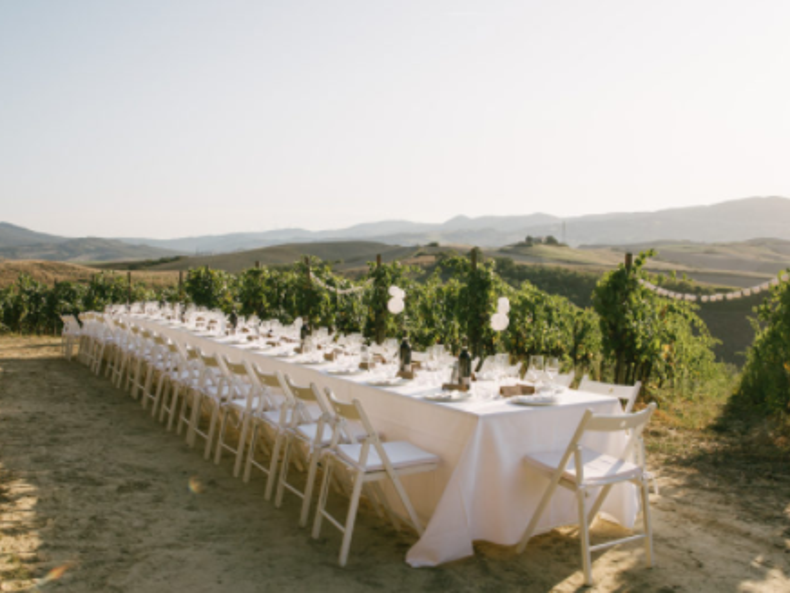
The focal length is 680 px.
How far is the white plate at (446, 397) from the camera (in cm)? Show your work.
Edges: (423, 396), (470, 396)
Actual size ≈ 25.0 cm
Size in pixels = 470 - 423 = 47 px
Depth = focal length * actual size / size in pixels = 680 * 25.0 / 47 = 361.7 cm
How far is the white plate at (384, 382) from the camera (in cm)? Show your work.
Edges: (370, 384), (404, 380)
Actual size ≈ 21.3 cm
Size in pixels = sqrt((404 - 370)^2 + (384 - 380)^2) = 34 px
Depth = focal length * actual size / size in pixels = 680 * 21.3 / 34 = 426.0 cm
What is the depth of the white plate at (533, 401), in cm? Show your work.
Edges: (509, 400), (556, 400)
Actual size ≈ 24.9 cm
Size in pixels = 556 - 509 = 47 px
Depth = focal length * actual size / size in pixels = 680 * 24.9 / 47 = 360.3 cm
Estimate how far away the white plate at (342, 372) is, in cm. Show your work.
Edges: (327, 372), (360, 371)
Actual size ≈ 22.4 cm
Size in pixels = sqrt((360 - 327)^2 + (372 - 371)^2) = 33 px
Depth = focal length * actual size / size in pixels = 680 * 22.4 / 33 = 461.6 cm
